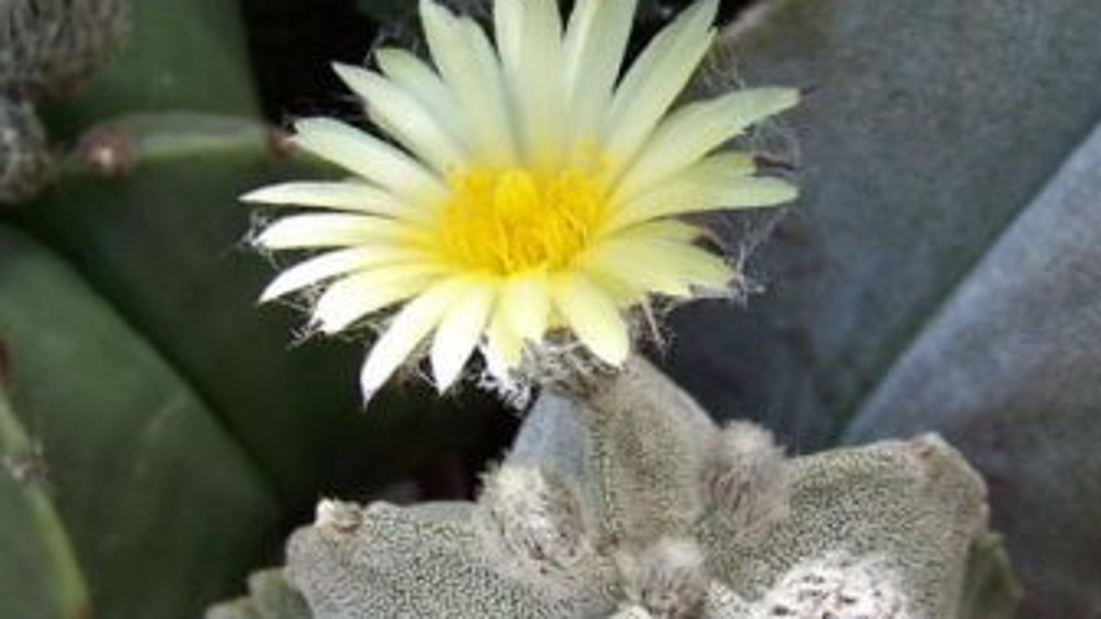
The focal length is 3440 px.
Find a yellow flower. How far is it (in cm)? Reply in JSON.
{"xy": [522, 181], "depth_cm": 32.2}
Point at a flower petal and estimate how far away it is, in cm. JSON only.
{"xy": [539, 76], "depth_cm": 32.7}
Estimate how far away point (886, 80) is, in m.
0.373
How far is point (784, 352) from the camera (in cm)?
39.0
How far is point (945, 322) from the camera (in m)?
0.373
